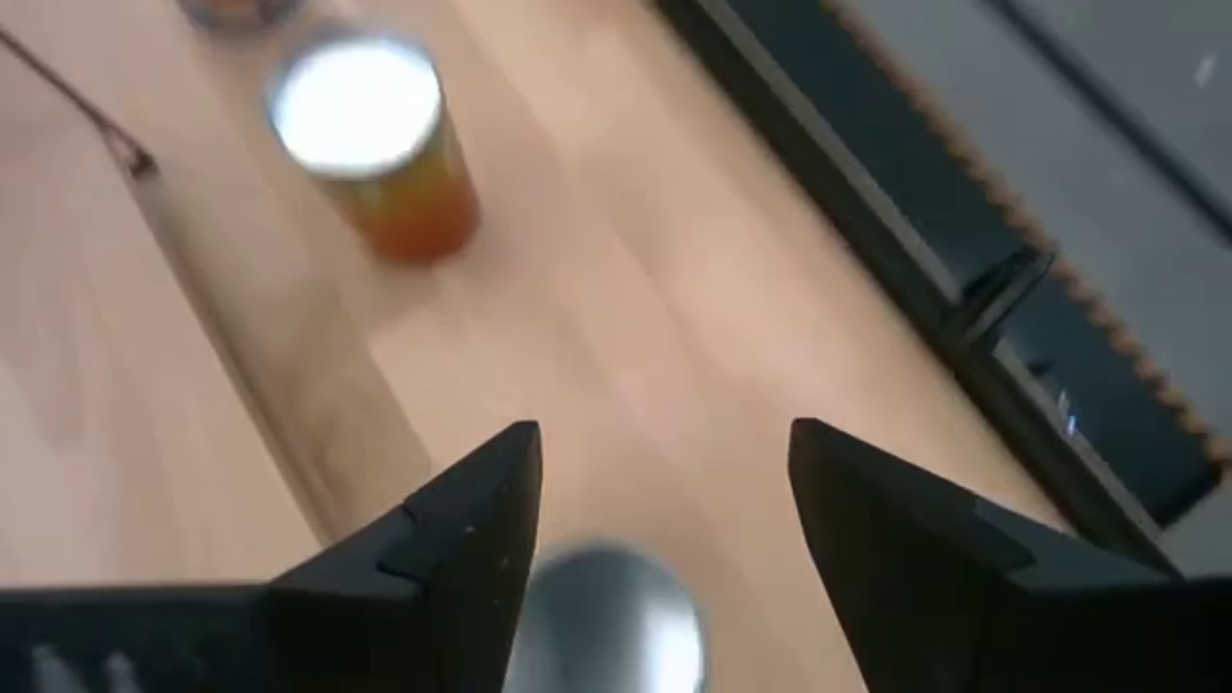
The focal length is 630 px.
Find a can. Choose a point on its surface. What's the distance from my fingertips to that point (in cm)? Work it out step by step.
Where the fingertips would meet: pixel (672, 453), depth ≈ 10.9 cm
Can: pixel (357, 95), depth ≈ 23.9 cm
Forward = object depth − fingertip depth = 23.9 − 10.9 = 13.0 cm
Right of the fingertips ≈ -10.8 cm
Down from the fingertips ≈ -11.5 cm
Straight-line distance = √(forward² + right² + down²) = √(13.0² + (-10.8)² + (-11.5)²) = 20.4 cm
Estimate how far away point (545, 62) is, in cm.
36.1
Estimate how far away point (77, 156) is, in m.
0.28
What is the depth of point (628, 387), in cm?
31.3
